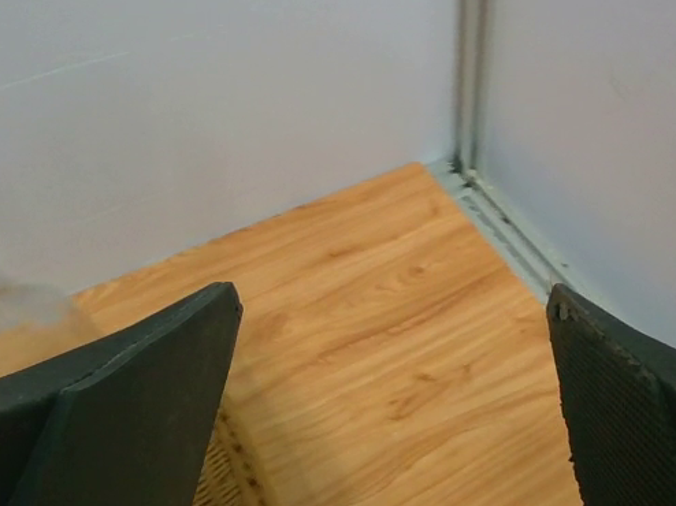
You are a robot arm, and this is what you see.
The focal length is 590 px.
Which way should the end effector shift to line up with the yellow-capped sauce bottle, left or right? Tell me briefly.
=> Left, no doubt.
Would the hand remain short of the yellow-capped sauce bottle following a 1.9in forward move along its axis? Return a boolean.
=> true
